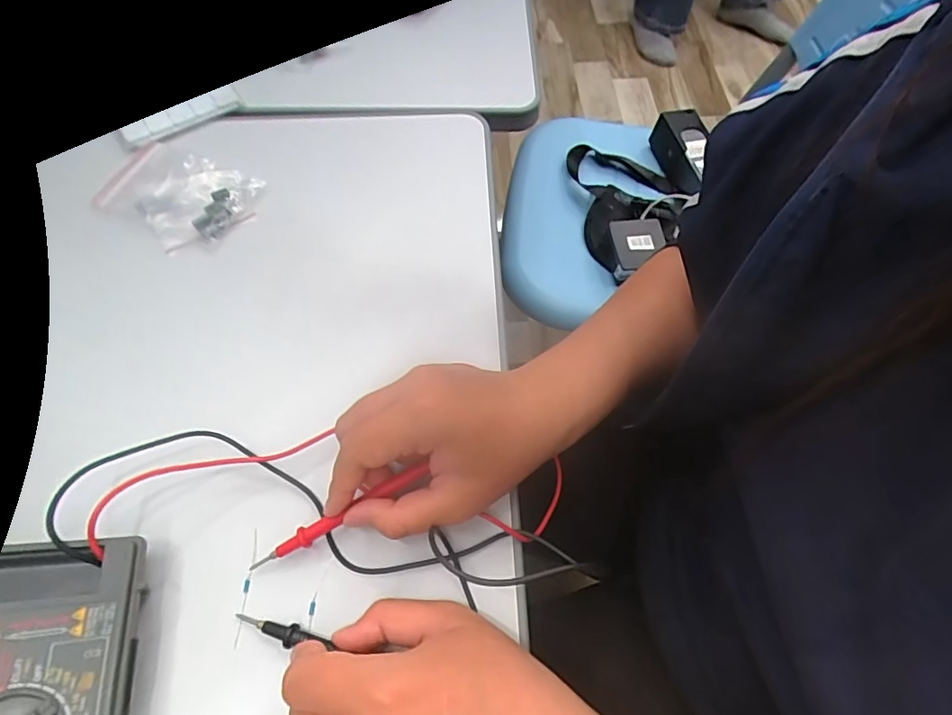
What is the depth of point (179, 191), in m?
0.373
